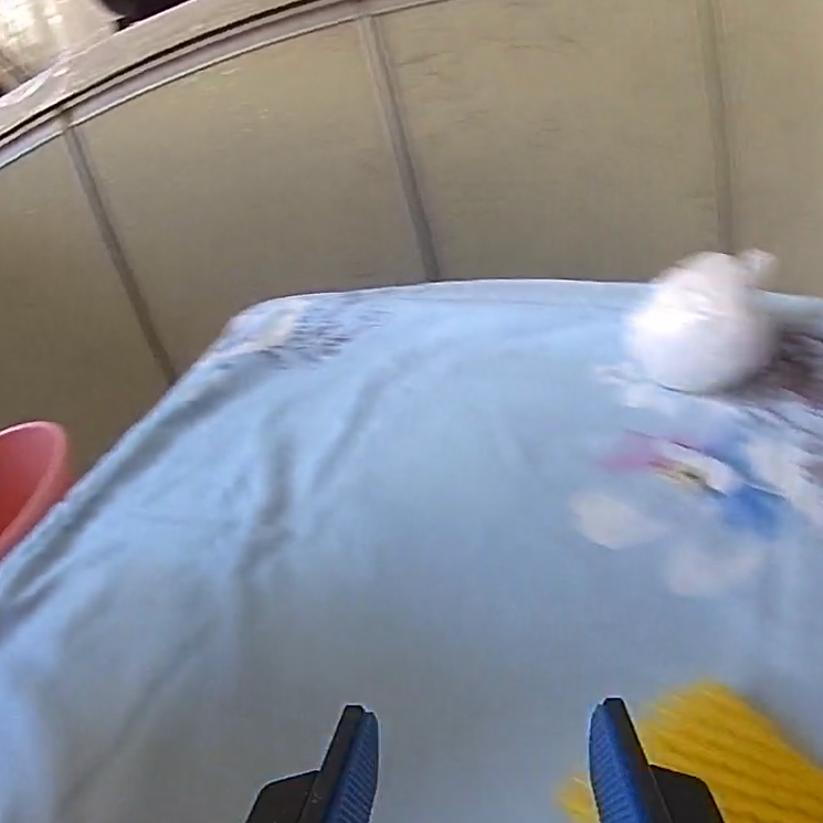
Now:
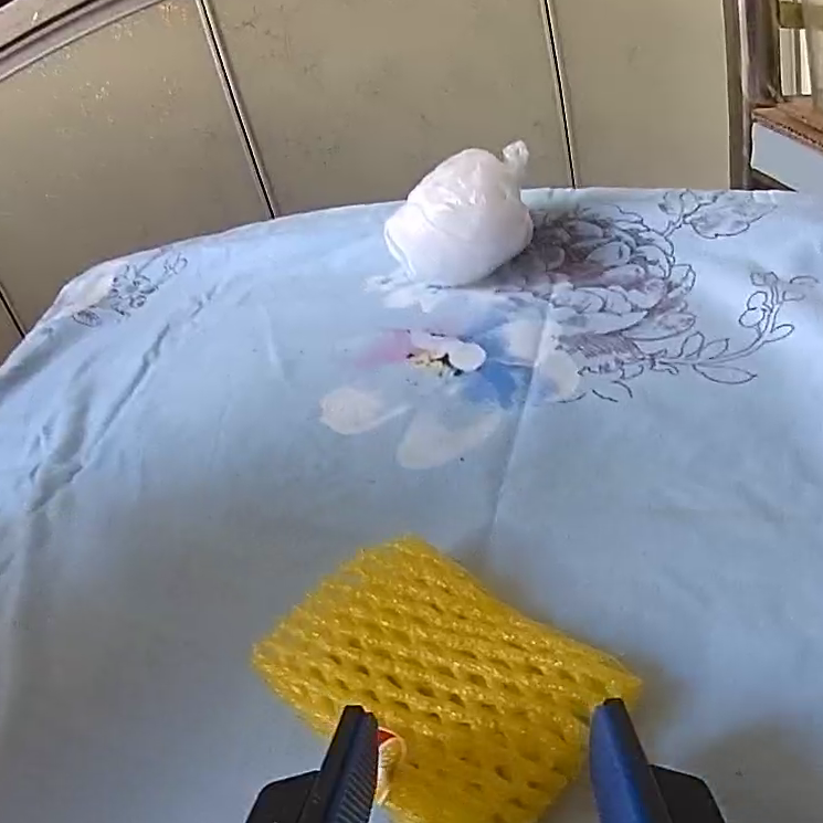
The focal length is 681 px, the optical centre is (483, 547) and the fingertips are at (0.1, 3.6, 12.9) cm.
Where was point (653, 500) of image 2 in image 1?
out of view
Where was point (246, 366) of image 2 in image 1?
[480, 451]
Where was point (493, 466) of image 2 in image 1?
[762, 603]
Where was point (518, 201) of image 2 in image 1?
[757, 311]
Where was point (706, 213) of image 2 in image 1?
out of view
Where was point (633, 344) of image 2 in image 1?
out of view
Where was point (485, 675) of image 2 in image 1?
out of view
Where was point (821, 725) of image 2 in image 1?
out of view
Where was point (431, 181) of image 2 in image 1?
[678, 283]
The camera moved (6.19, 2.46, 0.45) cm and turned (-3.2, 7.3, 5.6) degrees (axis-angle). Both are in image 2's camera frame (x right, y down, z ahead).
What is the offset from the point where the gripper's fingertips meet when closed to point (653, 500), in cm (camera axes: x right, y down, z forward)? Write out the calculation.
In image 1: out of view, so can't triangulate
Depth ≈ 19.3 cm
Right of the camera = (x - centre x) × depth / focal length = (653 - 483) × 19.3 / 681 = 4.8 cm
Down from the camera = (y - centre y) × depth / focal length = (500 - 547) × 19.3 / 681 = -1.3 cm
Offset = (right, down, depth) - fingertips = (4.8, -1.3, 19.3) - (0.1, 3.6, 12.9) = (4.7, -4.9, 6.4) cm
Between the fingers? no
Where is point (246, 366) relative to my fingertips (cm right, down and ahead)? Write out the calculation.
In image 1: (480, 451)
Lens distortion: too large to triangulate
Depth ≈ 28.8 cm
Right of the camera ≈ -10.7 cm
Down from the camera ≈ -8.2 cm
Offset = (right, down, depth) - fingertips = (-10.7, -8.2, 28.8) - (0.1, 3.6, 12.9) = (-10.8, -11.8, 15.9) cm
Between the fingers? no
